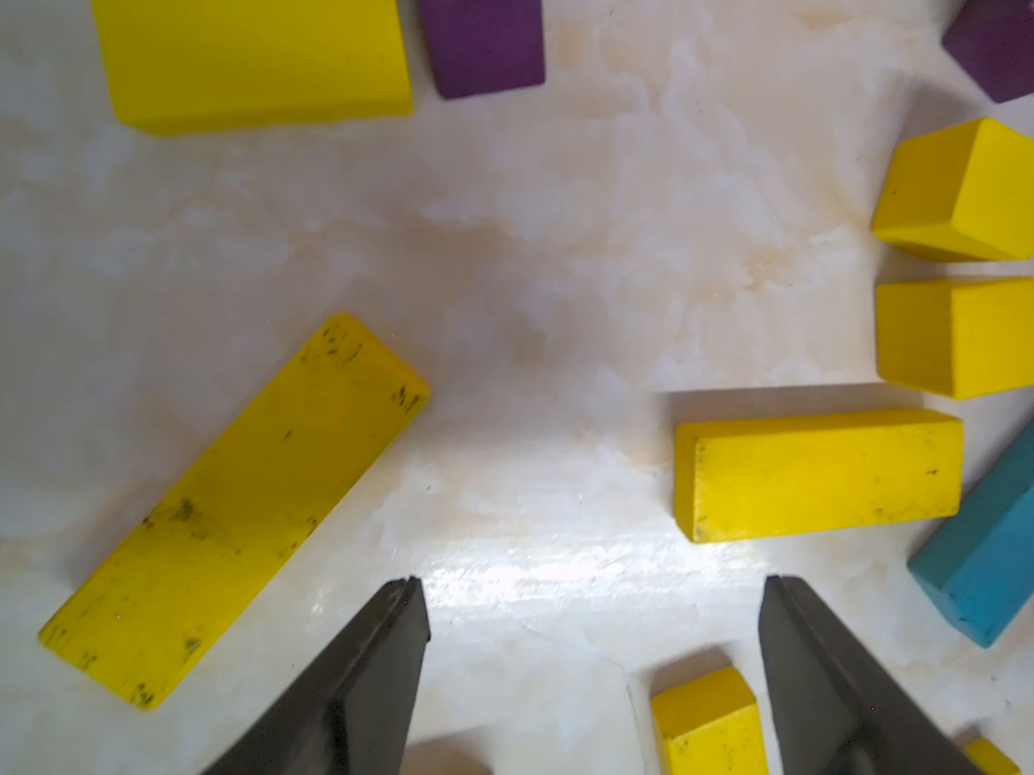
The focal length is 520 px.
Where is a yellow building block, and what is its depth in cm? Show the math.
Pixel: (147, 616)
Endpoints: (187, 470), (286, 561)
Apparent span = √((286 − 187)² + (561 − 470)²) = 134 px
True span ≈ 2.9 cm
Distance from the camera = focal length × true span / apparent span = 520 × 2.9 / 134 = 11.3 cm
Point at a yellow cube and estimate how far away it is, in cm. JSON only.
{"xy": [965, 203], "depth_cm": 14.1}
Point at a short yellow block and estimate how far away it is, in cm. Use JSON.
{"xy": [845, 469], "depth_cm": 15.4}
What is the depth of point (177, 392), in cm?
12.8
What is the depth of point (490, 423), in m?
0.146
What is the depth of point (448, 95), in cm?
13.6
